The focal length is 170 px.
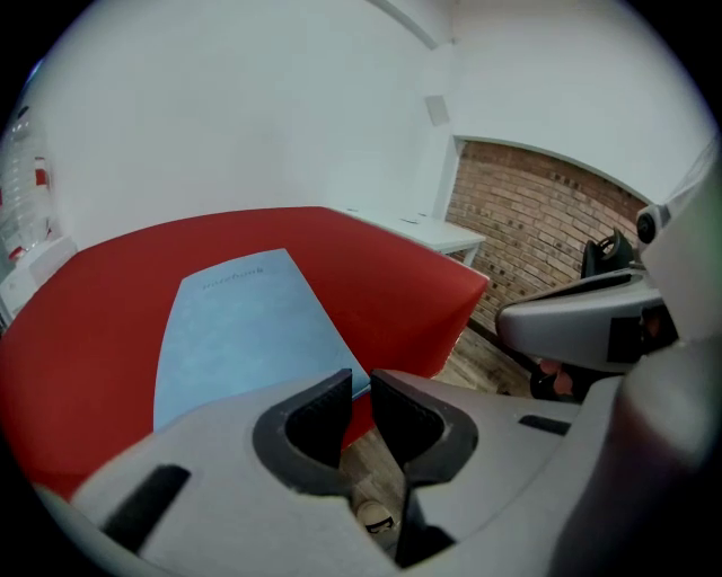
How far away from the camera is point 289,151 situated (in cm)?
58.9

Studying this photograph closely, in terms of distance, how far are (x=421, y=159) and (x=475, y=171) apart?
17.74 inches

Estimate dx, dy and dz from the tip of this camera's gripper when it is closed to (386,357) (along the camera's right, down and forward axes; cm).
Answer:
(1.3, 0.8, 3.0)

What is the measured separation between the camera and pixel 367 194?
94.9 centimetres

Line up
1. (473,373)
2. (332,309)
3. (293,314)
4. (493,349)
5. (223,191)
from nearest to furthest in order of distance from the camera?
(293,314), (332,309), (223,191), (473,373), (493,349)

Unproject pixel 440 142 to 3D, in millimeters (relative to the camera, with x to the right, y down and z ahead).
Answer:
(579, -1073, 967)

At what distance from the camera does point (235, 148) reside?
453mm

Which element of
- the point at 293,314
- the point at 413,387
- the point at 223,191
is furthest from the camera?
the point at 223,191

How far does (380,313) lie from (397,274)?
11.0 cm

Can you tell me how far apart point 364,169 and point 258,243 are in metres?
0.827

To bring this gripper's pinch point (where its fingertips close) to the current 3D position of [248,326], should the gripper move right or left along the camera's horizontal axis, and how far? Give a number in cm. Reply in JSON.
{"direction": "left", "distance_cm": 10.8}

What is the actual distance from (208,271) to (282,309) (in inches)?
5.14

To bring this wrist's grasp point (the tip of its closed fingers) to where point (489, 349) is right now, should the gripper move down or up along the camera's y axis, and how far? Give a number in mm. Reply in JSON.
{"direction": "down", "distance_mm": 490}

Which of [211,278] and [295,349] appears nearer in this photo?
[295,349]

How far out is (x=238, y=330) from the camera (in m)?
0.118

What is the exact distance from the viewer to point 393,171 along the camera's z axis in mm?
967

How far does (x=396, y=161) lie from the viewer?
0.940 metres

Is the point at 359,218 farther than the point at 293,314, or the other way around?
the point at 359,218

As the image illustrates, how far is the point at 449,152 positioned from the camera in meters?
1.010

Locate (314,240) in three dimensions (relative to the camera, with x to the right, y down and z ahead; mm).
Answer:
(-106, -103, 361)

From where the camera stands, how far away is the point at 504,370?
1051mm

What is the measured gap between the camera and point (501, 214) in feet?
3.259

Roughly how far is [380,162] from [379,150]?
7.4cm

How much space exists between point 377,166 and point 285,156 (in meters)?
0.531

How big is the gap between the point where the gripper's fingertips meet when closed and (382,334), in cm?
5.4

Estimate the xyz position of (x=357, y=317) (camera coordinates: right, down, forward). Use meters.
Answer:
(-0.005, 0.032, 0.177)

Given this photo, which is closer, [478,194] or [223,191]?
[223,191]
